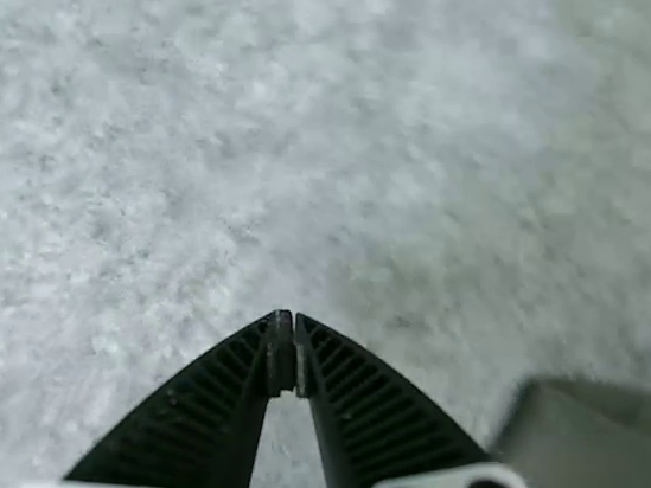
Could you estimate how far the spot at pixel (415, 203) is from the camera?
a) 5.7 inches
b) 3.1 inches
-> a
Would you say the spot at pixel (486, 294) is behind the spot at pixel (18, 70), depth-wise, from the camera's view?
a) Yes
b) No
-> a
Compared with the spot at pixel (64, 75), is the spot at pixel (394, 325) closer to the camera?
a) Yes
b) No
-> b
Could you estimate how far the spot at pixel (380, 251) is from the camera?
a) 5.9 inches
b) 17.1 inches
c) 8.4 inches
d) 12.0 inches
-> a
In this picture, how far from the camera is the spot at pixel (57, 168)?
a) 35.4 inches
b) 5.4 inches
c) 18.9 inches
d) 10.1 inches
-> b
